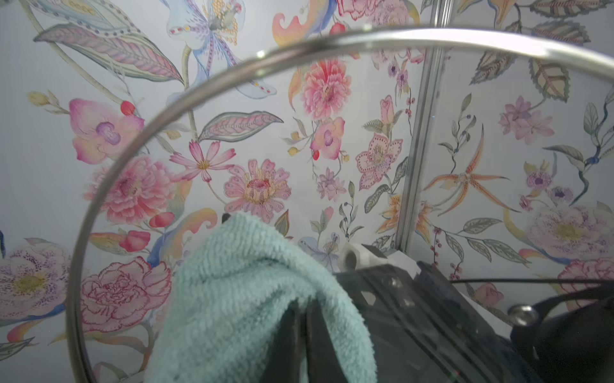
Question: Which has more distance from the camera: the spot at 420,170 or the cloth at 246,298?
Answer: the spot at 420,170

Question: what's the real distance the cloth at 246,298 to the spot at 265,359
Answer: 21 millimeters

Question: Say whether the spot at 339,103 sits closer to the lens than the spot at 139,14 does.
Answer: no

Question: What's the z-distance of the spot at 414,79 from the camera?
Answer: 581 millimeters

Question: Is the spot at 67,146 further away from the camera than the spot at 265,359?
Answer: yes

Question: Measure the straight-line distance from the spot at 109,105 to the spot at 414,79.
Answer: 658 millimeters

Question: Looking at this photo, what's the depth of the spot at 109,105?
Answer: 309 millimeters

Question: Please compute the straight-line distance between the spot at 339,103 and the spot at 67,146.
Answer: 475 millimeters

